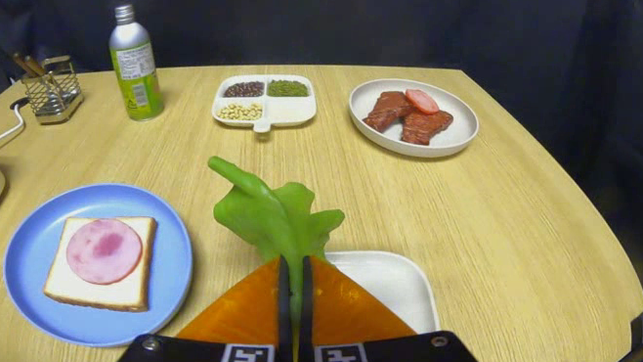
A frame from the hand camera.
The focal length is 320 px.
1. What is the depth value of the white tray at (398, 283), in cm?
I'd estimate 26.5 centimeters.
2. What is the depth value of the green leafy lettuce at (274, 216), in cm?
I'd estimate 17.1 centimeters.
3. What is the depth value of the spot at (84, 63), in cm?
I'd estimate 65.9 centimeters.
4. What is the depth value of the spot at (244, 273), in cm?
I'd estimate 27.9 centimeters.
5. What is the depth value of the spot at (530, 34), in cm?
I'd estimate 59.8 centimeters.
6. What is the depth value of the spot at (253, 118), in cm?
I'd estimate 43.7 centimeters.
